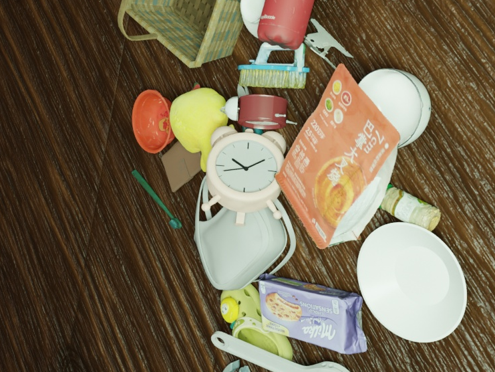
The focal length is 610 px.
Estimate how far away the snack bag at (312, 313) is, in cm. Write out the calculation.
Edges: (260, 302), (361, 326)
Actual size parallel to the image plane ~ 17.4 cm
Size in the image = sqrt((361 - 260)**2 + (326 - 302)**2) = 104 px
Distance = focal length * actual size / size in the image = 610 * 17.4 / 104 = 102.1 cm
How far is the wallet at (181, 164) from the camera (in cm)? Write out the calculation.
Edges: (168, 182), (200, 154)
Actual size parallel to the image plane ~ 8.6 cm
Size in the image = sqrt((200 - 168)**2 + (182 - 154)**2) = 43 px
Distance = focal length * actual size / size in the image = 610 * 8.6 / 43 = 122.0 cm
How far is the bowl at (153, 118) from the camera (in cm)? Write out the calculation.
Edges: (148, 89), (155, 153)
Actual size parallel to the image plane ~ 13.4 cm
Size in the image = sqrt((155 - 148)**2 + (153 - 89)**2) = 64 px
Distance = focal length * actual size / size in the image = 610 * 13.4 / 64 = 127.7 cm
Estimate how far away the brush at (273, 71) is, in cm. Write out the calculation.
Edges: (237, 67), (309, 69)
Actual size parallel to the image plane ~ 12.0 cm
Size in the image = sqrt((309 - 237)**2 + (69 - 67)**2) = 72 px
Distance = focal length * actual size / size in the image = 610 * 12.0 / 72 = 101.7 cm
